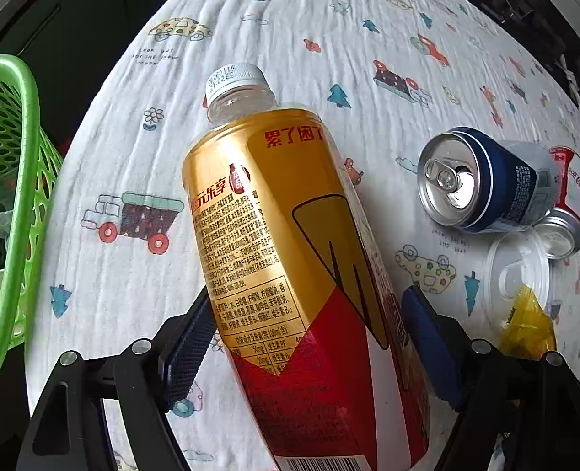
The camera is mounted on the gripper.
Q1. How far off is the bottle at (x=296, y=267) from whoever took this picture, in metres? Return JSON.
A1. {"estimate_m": 0.082}

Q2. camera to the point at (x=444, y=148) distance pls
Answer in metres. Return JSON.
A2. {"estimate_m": 0.139}

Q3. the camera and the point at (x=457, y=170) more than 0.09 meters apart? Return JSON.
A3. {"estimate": true}

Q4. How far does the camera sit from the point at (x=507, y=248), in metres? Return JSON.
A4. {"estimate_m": 0.179}

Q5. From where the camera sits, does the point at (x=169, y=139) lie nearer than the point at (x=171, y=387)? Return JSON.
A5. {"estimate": false}

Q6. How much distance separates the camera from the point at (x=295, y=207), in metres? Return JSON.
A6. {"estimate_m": 0.085}

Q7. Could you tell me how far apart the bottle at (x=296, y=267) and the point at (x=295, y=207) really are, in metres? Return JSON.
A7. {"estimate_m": 0.018}

